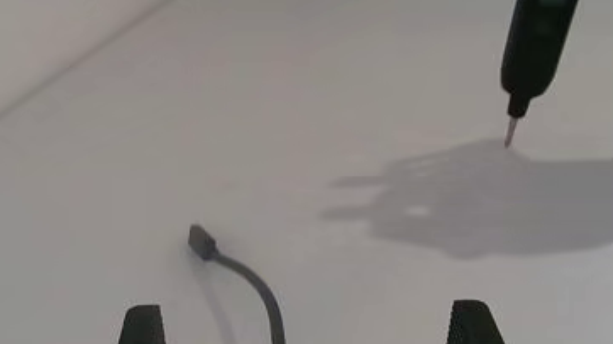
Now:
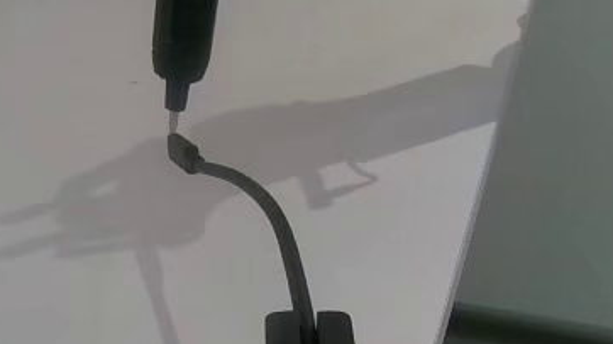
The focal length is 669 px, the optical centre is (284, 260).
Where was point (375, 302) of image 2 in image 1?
out of view
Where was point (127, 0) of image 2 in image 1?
[240, 68]
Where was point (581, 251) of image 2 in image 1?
out of view
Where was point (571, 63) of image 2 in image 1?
out of view
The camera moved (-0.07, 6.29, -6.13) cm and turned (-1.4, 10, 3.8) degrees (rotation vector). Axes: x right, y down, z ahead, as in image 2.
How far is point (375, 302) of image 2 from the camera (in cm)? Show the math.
Match in image 1: out of view, so can't triangulate
Depth by eye ≈ 28.4 cm
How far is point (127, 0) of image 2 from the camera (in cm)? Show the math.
Match in image 1: (240, 68)
Lens distortion: small
With the camera's turn undone = (240, 68) rotated by (1.4, -10, -3.8) degrees = (106, 52)
Shift in y = 52 - 0 = 52 px
Pixels from centre = 52 - 260 = -208 px
Depth = (focal length × move down - pixels from centre × move ahead) / shift = (669 × 6.29 - (-208) × (-6.13)) / 52 = (4208.01 - 1275.04) / 52 = 2932.97 / 52 = 56.4 cm
